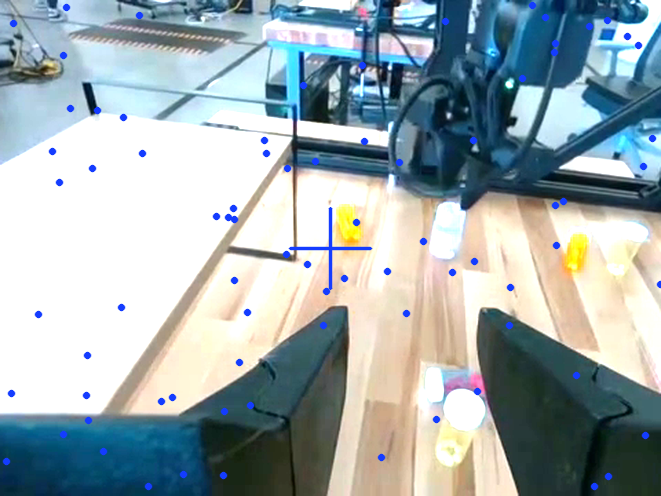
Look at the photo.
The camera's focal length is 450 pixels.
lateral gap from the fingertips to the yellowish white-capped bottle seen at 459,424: Right by 4.2cm.
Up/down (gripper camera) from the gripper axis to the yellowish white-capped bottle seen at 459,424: Down.
